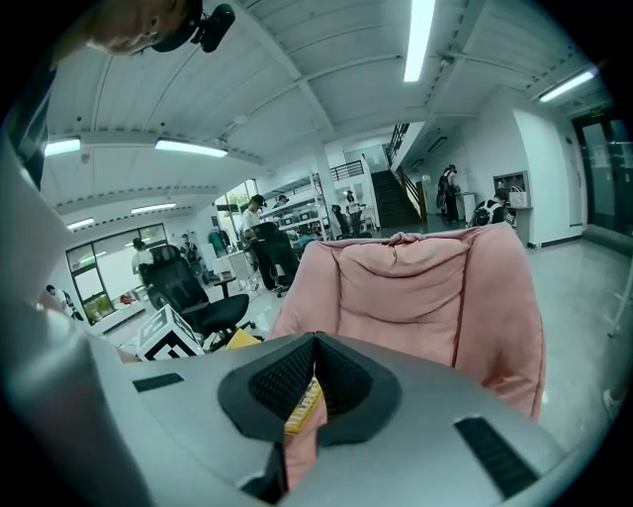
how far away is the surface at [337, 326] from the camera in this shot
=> ~17.2 in
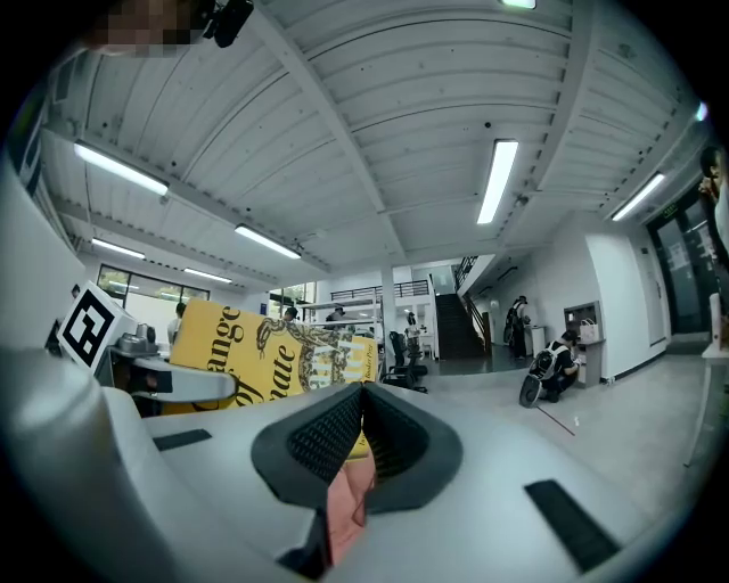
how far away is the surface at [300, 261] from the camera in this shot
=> ~143.1 in
